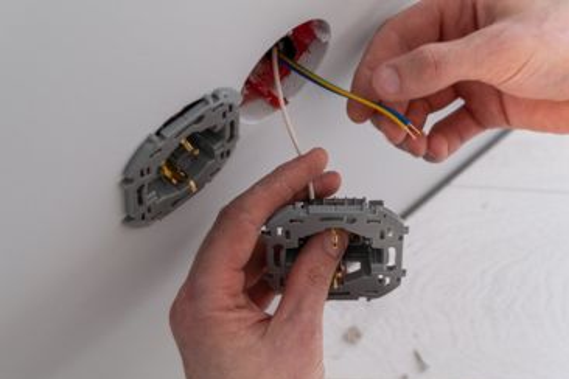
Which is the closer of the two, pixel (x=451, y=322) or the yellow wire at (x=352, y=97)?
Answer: The yellow wire at (x=352, y=97)
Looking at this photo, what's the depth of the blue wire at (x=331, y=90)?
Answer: 75.5 centimeters
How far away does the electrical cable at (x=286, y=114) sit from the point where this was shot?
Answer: 72.7 centimeters
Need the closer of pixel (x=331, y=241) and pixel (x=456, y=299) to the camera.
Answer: Pixel (x=331, y=241)
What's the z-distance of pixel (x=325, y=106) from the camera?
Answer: 78.7 centimeters
